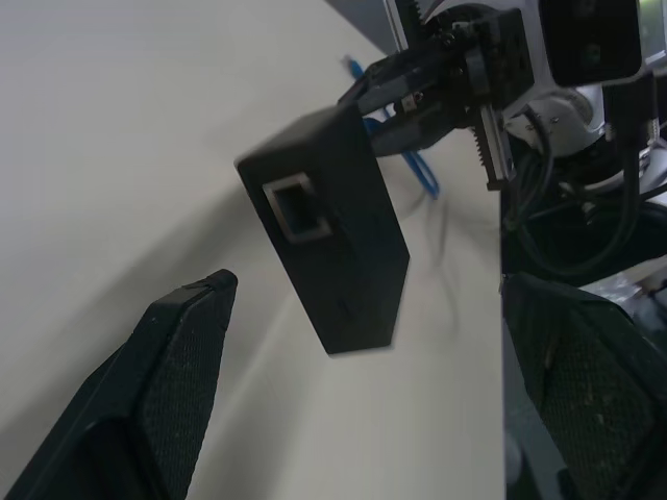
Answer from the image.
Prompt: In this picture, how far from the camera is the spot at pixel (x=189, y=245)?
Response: 18.6 cm

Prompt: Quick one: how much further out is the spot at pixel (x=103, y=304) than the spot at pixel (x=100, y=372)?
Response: 8.5 cm

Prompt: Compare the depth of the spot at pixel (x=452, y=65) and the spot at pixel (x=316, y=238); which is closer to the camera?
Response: The spot at pixel (x=316, y=238)

